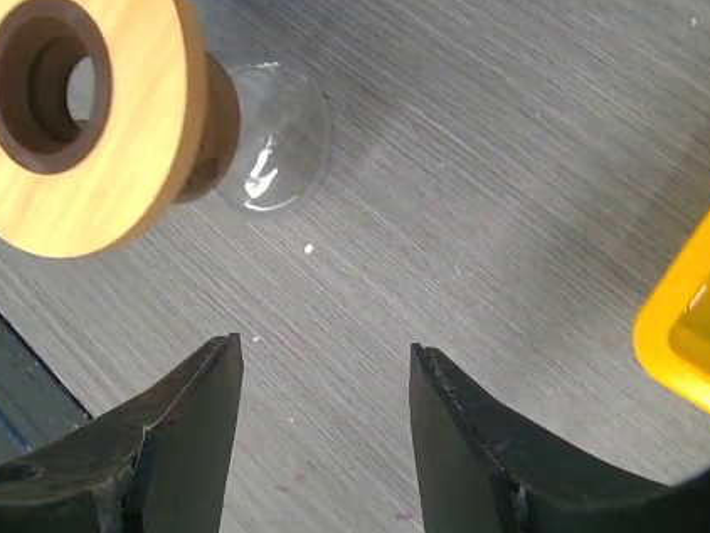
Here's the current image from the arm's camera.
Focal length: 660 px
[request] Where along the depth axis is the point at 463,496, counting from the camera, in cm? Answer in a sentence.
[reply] The depth is 9.0 cm.
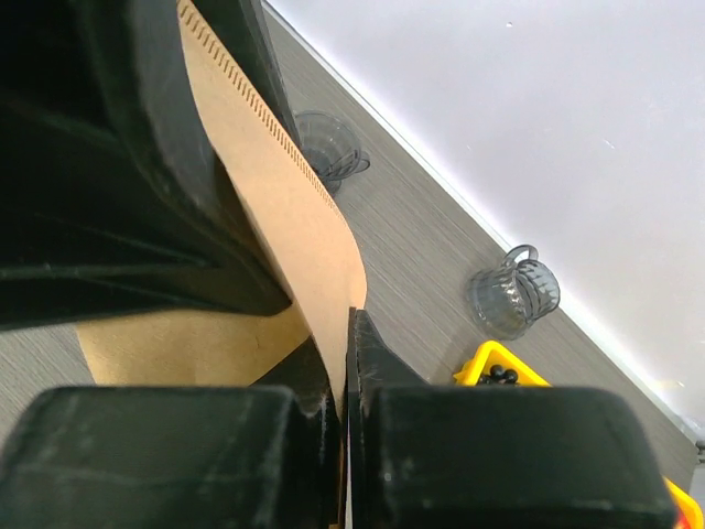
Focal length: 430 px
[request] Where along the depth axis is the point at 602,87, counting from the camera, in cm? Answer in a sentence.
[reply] The depth is 51.4 cm.
